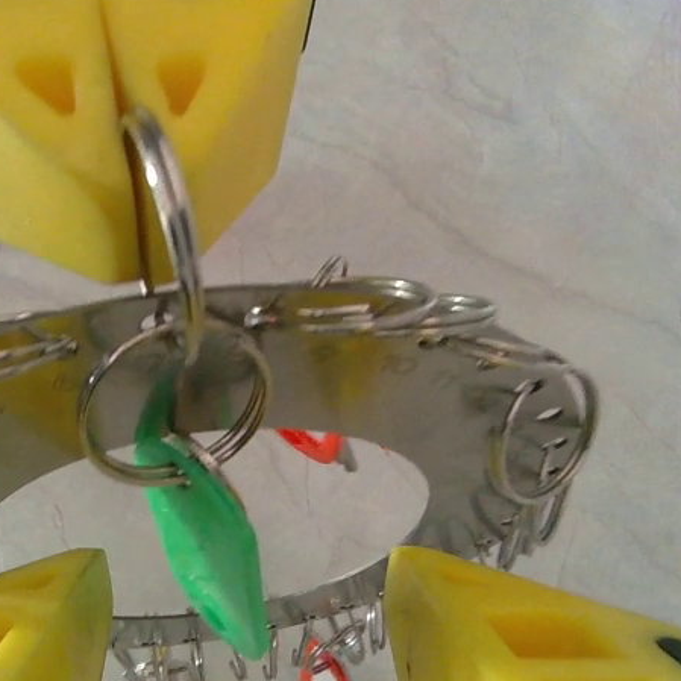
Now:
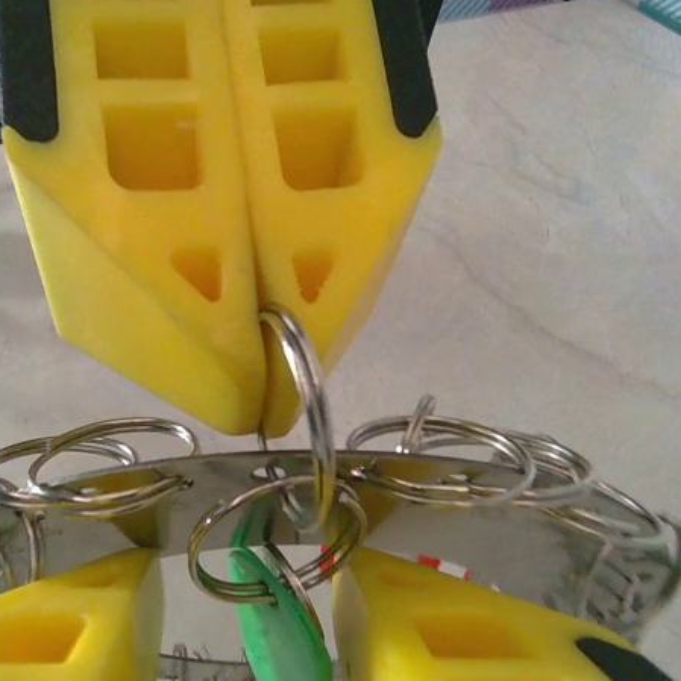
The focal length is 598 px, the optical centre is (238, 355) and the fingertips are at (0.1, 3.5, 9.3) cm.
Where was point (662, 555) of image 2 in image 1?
[571, 416]
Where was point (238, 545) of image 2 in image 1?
[145, 434]
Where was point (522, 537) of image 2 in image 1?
[437, 397]
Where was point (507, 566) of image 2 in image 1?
[429, 437]
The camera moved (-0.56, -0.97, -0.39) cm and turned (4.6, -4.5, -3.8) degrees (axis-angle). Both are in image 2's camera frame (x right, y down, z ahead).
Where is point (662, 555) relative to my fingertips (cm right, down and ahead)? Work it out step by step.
Same point in image 1: (571, 416)
Lens distortion: small
With the camera's turn undone = (571, 416) rotated by (-4.6, 4.5, 3.8) degrees = (634, 494)
Disparity in y = 494 − 555 = -61 px
Pixels from centre = 494 − 355 = 139 px
Depth = (focal length × move down − pixels from centre × move ahead) ÷ disparity = (598 × (-0.97) − 139 × (-0.39)) ÷ (-61) = (-580.06 − (-54.21)) ÷ (-61) = -525.85 ÷ (-61) = 8.6 cm
Right of the camera = (x − centre x) × depth ÷ focal length = (662 − 238) × 8.6 ÷ 598 = 6.1 cm
Down from the camera = (y − centre y) × depth ÷ focal length = (555 − 355) × 8.6 ÷ 598 = 2.9 cm
Offset = (right, down, depth) − fingertips = (6.1, 2.9, 8.6) − (0.1, 3.5, 9.3) = (6.0, -0.6, -0.7) cm
Would the fingertips close on that exact spot? no
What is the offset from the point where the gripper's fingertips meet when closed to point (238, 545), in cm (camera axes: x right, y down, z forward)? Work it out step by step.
Same point in image 1: (145, 434)
Lens distortion: small
With the camera's turn undone = (145, 434) rotated by (-4.6, 4.5, 3.8) degrees = (185, 478)
Disparity in y = 478 − 545 = -67 px
Pixels from centre = 478 − 355 = 123 px
Depth = (focal length × move down − pixels from centre × move ahead) ÷ disparity = (598 × (-0.97) − 123 × (-0.39)) ÷ (-67) = (-580.06 − (-47.97)) ÷ (-67) = -532.09 ÷ (-67) = 7.9 cm
Right of the camera = (x − centre x) × depth ÷ focal length = (238 − 238) × 7.9 ÷ 598 = 0.0 cm
Down from the camera = (y − centre y) × depth ÷ focal length = (545 − 355) × 7.9 ÷ 598 = 2.5 cm
Offset = (right, down, depth) − fingertips = (0.0, 2.5, 7.9) − (0.1, 3.5, 9.3) = (-0.1, -1.0, -1.4) cm
Would the fingertips close on that exact spot? maybe
